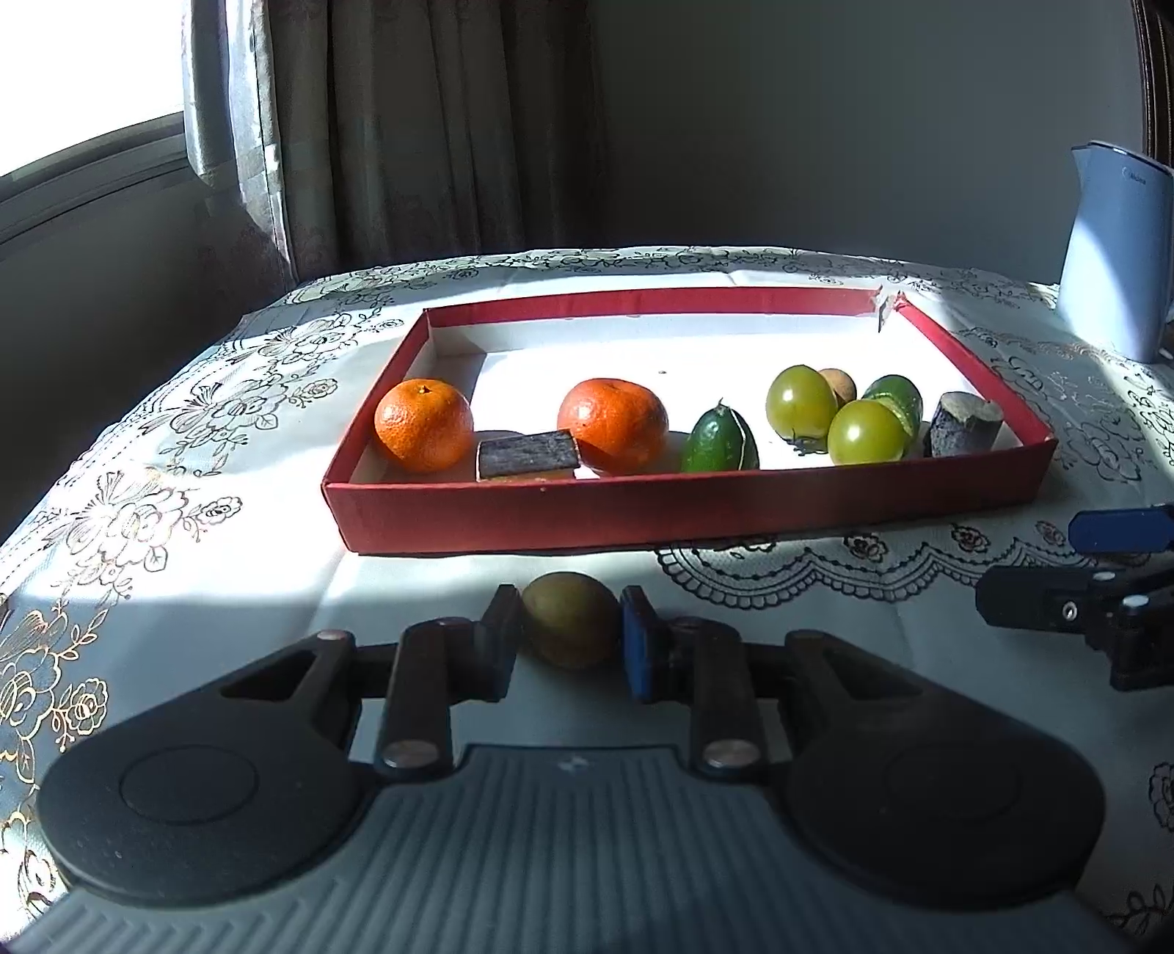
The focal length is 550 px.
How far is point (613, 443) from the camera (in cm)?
20.4
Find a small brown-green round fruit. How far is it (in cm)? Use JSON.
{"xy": [571, 618], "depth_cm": 13.6}
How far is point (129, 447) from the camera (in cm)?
28.5
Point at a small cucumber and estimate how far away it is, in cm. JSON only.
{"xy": [720, 441], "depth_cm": 19.0}
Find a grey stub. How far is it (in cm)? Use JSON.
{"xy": [962, 424], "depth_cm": 19.5}
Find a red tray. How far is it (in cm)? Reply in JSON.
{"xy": [661, 507], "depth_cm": 18.0}
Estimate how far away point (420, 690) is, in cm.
7.7
